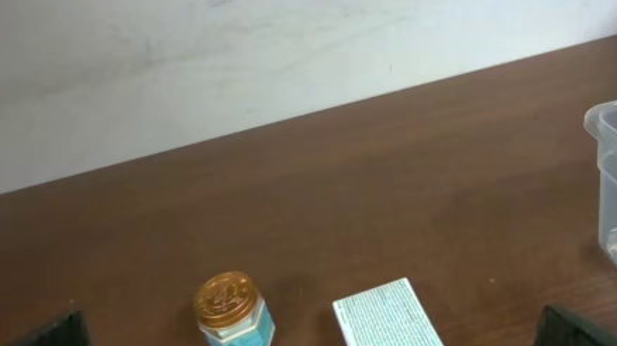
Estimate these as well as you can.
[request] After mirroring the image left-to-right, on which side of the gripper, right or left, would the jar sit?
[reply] Right.
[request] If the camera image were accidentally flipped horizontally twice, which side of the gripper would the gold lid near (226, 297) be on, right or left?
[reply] Left.
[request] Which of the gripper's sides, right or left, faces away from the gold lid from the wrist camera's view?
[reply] Right.
